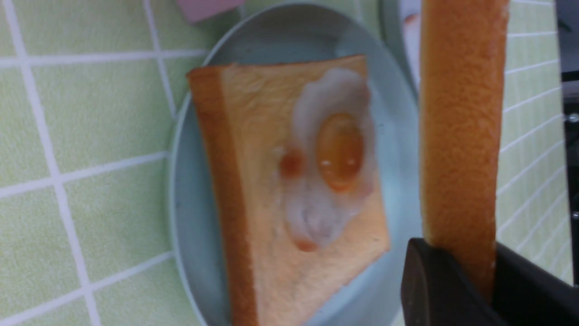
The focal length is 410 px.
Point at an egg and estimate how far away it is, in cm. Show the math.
Position in the image: (336, 149)
Opposite edges: (324, 74), (329, 243)
Span in pixels = sqrt((329 - 324)**2 + (243 - 74)**2) = 169 px
True span ~ 7.9 cm
Depth = focal length * true span / span in pixels = 410 * 7.9 / 169 = 19.2 cm
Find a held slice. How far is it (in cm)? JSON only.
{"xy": [458, 136], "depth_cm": 9.1}
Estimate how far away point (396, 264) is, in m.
0.265
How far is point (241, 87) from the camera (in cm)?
14.7
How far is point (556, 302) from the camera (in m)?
0.081
